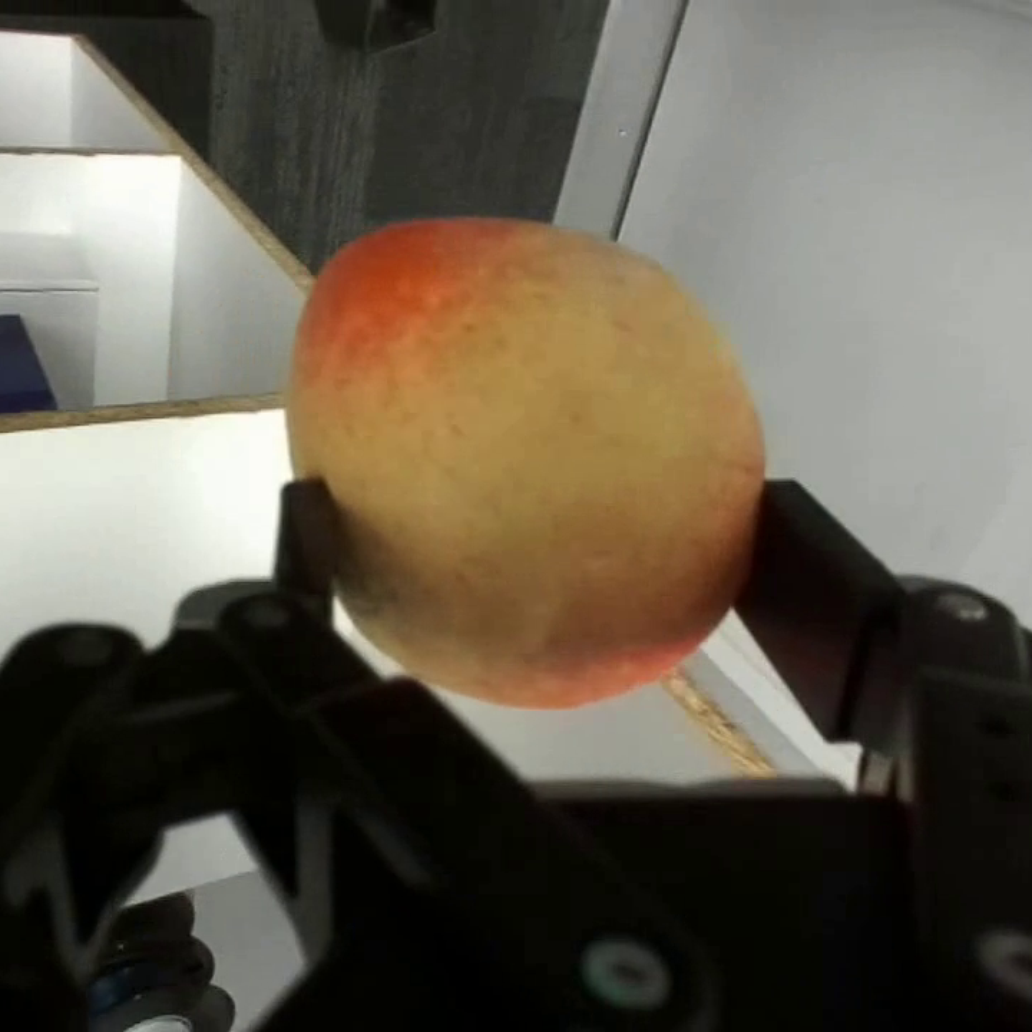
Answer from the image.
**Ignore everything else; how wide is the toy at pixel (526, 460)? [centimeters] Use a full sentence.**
For the toy at pixel (526, 460), the width is 7.2 centimeters.

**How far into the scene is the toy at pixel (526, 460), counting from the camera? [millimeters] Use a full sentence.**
Seen from the camera, the toy at pixel (526, 460) lies at a depth of 145 millimeters.

